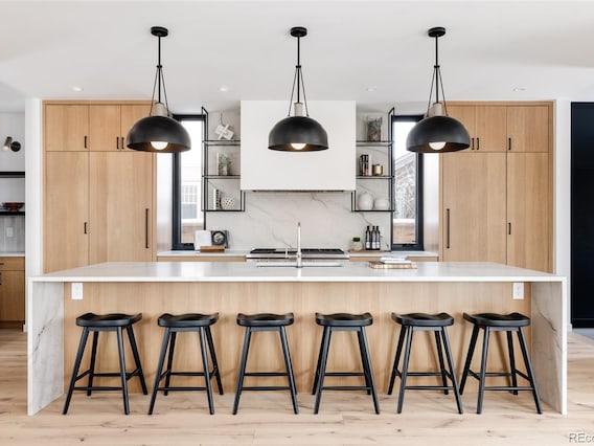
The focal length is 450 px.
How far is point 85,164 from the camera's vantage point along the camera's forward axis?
197 inches

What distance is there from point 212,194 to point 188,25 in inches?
98.4

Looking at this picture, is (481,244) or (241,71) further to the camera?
(481,244)

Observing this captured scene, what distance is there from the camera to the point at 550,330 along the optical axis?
287cm

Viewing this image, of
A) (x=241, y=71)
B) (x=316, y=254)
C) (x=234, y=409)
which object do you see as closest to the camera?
(x=234, y=409)

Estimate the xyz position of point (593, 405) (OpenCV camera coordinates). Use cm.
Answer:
(193, 118, 288)

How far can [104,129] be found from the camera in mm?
4989

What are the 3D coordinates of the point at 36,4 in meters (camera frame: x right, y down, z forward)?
(-1.62, -1.36, 2.79)

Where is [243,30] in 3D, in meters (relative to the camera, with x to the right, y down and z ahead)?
(-0.38, -1.36, 3.16)

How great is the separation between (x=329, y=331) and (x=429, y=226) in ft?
9.85

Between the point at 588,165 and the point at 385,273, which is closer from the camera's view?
the point at 385,273

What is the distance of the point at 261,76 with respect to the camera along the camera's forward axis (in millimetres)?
4136

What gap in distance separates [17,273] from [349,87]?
4.17 metres

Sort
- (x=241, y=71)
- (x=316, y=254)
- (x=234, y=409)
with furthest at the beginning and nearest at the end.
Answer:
(x=316, y=254)
(x=241, y=71)
(x=234, y=409)

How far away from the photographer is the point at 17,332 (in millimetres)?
4948

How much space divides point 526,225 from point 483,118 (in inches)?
51.0

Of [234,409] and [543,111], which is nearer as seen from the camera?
[234,409]

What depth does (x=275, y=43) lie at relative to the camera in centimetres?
338

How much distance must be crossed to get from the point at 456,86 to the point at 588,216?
7.55 feet

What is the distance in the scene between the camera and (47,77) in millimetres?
4210

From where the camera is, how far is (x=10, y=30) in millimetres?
3180

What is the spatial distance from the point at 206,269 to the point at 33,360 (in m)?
1.17

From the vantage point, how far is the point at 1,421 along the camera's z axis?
267 cm
